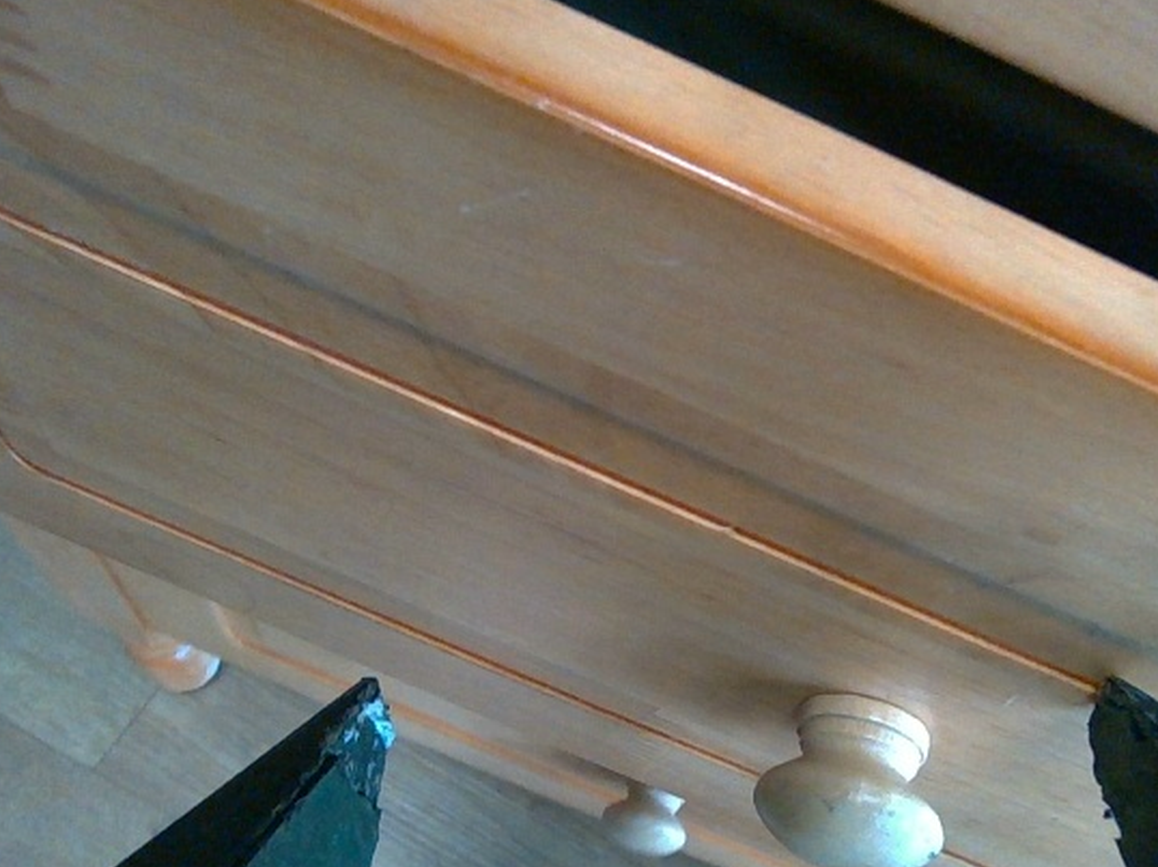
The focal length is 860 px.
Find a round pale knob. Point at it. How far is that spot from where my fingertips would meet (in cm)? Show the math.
Where the fingertips would meet: pixel (723, 699), depth ≈ 10.0 cm
Round pale knob: pixel (838, 807), depth ≈ 10.2 cm
Ahead = object depth − fingertip depth = 10.2 − 10.0 = 0.2 cm
Right of the fingertips ≈ 1.4 cm
Down from the fingertips ≈ 1.4 cm
Distance = √(ahead² + right² + down²) = √(0.2² + 1.4² + 1.4²) = 2.0 cm
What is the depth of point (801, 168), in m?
0.06
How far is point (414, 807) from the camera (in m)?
0.40
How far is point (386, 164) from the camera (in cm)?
6.3
